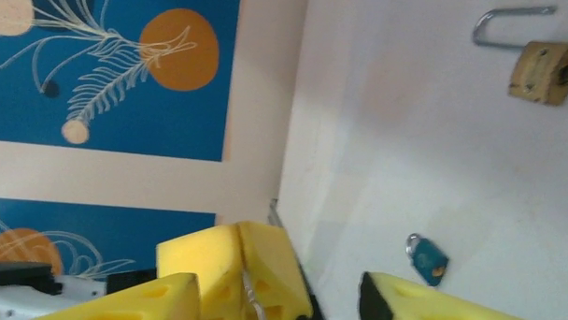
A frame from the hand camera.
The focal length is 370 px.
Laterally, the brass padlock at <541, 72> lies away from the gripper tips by 130 mm to the right.
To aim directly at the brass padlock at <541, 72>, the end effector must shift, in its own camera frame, up.
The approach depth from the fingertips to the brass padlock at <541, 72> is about 113 mm.
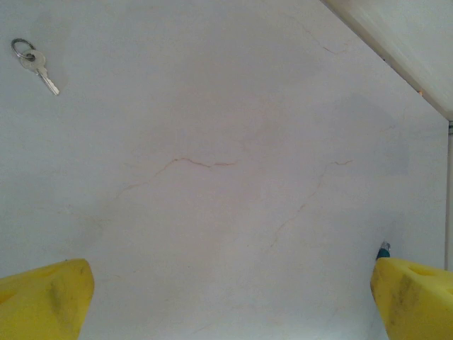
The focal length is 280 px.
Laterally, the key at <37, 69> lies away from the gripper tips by 143 mm to the left.
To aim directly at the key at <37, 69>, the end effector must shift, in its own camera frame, up.
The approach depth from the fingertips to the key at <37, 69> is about 145 mm.
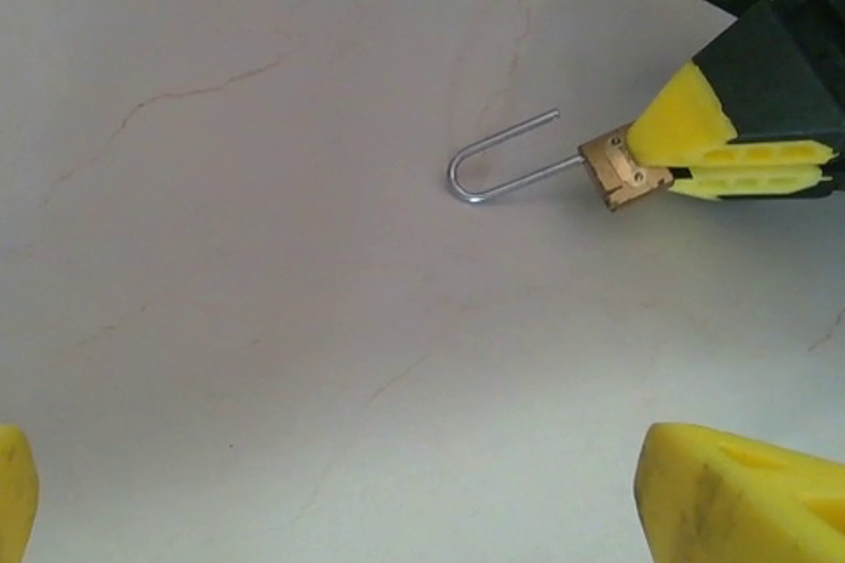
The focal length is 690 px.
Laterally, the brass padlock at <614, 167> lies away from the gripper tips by 112 mm to the right.
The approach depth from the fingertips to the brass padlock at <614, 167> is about 182 mm.
